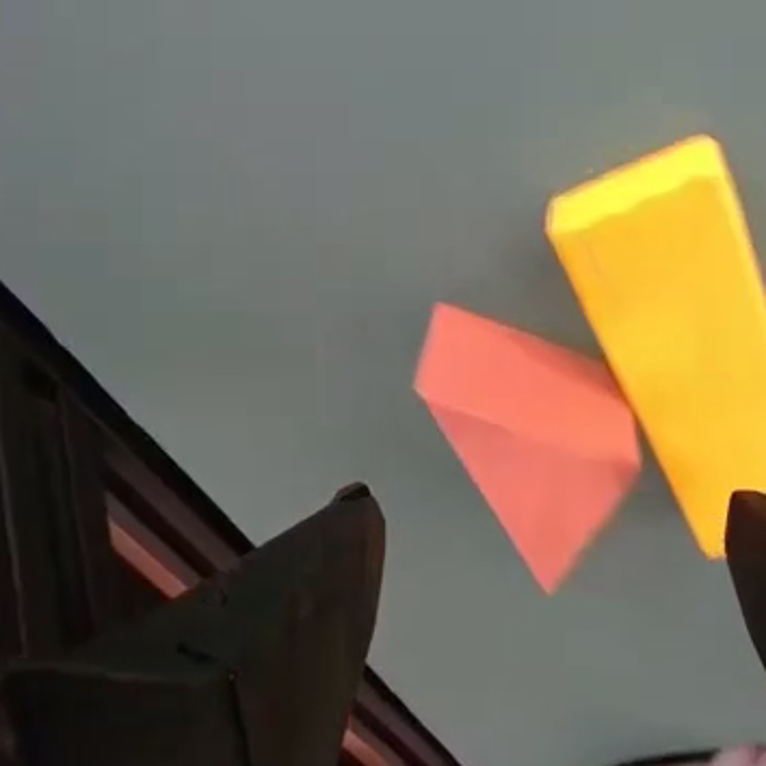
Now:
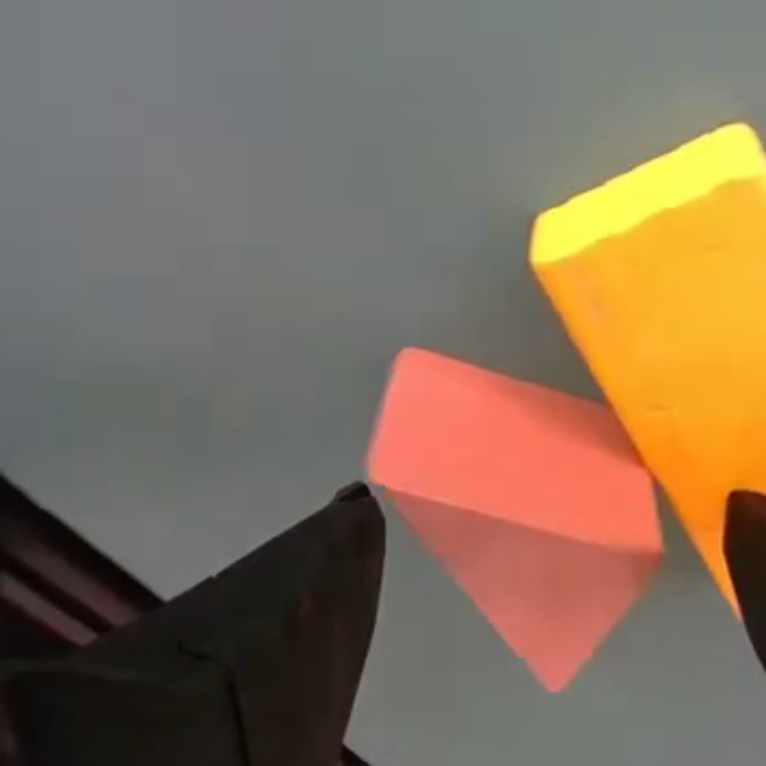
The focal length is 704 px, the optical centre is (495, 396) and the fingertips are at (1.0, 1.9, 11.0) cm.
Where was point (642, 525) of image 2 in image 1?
[625, 445]
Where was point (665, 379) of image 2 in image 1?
[650, 338]
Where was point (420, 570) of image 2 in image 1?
[449, 472]
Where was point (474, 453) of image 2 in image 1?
[495, 380]
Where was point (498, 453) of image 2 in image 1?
[513, 382]
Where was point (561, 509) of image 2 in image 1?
[562, 427]
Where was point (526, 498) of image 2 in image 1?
[535, 416]
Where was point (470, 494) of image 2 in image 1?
[493, 412]
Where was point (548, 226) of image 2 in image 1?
[560, 204]
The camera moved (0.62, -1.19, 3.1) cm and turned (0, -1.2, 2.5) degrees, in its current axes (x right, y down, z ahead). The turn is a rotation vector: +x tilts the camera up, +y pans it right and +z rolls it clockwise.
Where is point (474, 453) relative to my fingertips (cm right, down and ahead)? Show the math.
Match in image 1: (495, 380)
Lens distortion: small
With the camera's turn undone = (495, 380) rotated by (0, 1.2, -2.5) degrees = (509, 380)
Disparity in y = 380 - 453 = -73 px
Pixels from centre = 380 - 396 = -16 px
Depth = (focal length · move down - pixels from centre · move ahead) / disparity = (704 · (-1.19) - (-16) · 3.1) / (-73) = (-837.76 - (-49.6)) / (-73) = -788.16 / (-73) = 10.8 cm
Right of the camera = (x - centre x) · depth / focal length = (474 - 495) · 10.8 / 704 = -0.3 cm
Down from the camera = (y - centre y) · depth / focal length = (453 - 396) · 10.8 / 704 = 0.9 cm
From the fingertips = (right, down, depth) - fingertips = (-0.3, 0.9, 10.8) - (1.0, 1.9, 11.0) = (-1.3, -1.0, -0.2) cm
Would closing now pinch that exact spot? maybe
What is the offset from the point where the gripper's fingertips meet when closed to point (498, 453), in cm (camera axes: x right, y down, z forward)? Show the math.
Match in image 1: (513, 382)
Lens distortion: small
With the camera's turn undone = (513, 382) rotated by (0, 1.2, -2.5) degrees = (527, 381)
Disparity in y = 381 - 453 = -72 px
Pixels from centre = 381 - 396 = -15 px
Depth = (focal length · move down - pixels from centre · move ahead) / disparity = (704 · (-1.19) - (-15) · 3.1) / (-72) = (-837.76 - (-46.5)) / (-72) = -791.26 / (-72) = 11.0 cm
Right of the camera = (x - centre x) · depth / focal length = (498 - 495) · 11.0 / 704 = 0.0 cm
Down from the camera = (y - centre y) · depth / focal length = (453 - 396) · 11.0 / 704 = 0.9 cm
From the fingertips = (right, down, depth) - fingertips = (0.0, 0.9, 11.0) - (1.0, 1.9, 11.0) = (-1.0, -1.0, 0.0) cm
Would closing now pinch that exact spot? yes
